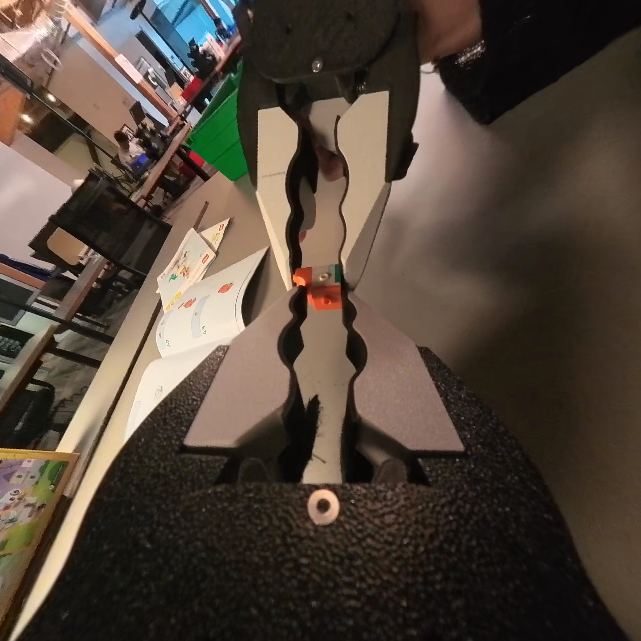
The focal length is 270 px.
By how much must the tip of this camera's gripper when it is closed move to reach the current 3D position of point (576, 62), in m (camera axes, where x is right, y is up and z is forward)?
(0.174, 0.160, 0.031)

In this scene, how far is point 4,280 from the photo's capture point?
145.3 centimetres

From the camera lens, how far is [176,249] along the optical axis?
57.9 centimetres

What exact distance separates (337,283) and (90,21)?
8119 millimetres

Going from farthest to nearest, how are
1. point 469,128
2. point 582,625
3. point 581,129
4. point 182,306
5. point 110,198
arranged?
point 110,198 > point 182,306 > point 469,128 > point 581,129 > point 582,625

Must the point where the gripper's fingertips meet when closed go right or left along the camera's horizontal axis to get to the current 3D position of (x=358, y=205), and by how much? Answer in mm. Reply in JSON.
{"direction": "right", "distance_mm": 20}

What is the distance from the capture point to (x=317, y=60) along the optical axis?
13.1 cm

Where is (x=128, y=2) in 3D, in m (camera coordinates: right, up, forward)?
(-3.492, 5.784, 4.897)

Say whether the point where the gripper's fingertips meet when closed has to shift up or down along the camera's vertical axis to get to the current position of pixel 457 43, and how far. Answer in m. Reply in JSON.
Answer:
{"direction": "up", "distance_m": 0.165}

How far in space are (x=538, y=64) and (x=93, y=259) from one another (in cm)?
299.9

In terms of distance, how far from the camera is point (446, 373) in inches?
3.34

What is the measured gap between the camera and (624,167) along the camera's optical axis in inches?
5.36

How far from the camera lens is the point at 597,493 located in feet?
0.308

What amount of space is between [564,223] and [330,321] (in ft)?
0.483

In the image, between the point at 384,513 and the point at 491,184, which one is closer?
the point at 384,513

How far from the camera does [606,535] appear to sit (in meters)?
0.089

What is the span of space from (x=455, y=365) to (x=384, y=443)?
0.093 m

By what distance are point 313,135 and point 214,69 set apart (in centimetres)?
454.9

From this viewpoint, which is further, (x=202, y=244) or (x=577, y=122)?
(x=202, y=244)

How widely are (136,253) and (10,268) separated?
333.5cm

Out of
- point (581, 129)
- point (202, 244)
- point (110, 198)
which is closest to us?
point (581, 129)

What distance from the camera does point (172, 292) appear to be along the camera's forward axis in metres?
0.455

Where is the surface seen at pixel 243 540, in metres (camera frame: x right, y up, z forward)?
(-0.013, -0.037, 0.045)

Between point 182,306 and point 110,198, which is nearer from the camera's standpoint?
point 182,306

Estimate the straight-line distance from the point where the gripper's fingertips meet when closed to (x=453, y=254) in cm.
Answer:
9.1

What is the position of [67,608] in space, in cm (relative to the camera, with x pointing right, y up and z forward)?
(-3.9, -4.4, 4.1)

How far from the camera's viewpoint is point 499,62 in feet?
0.621
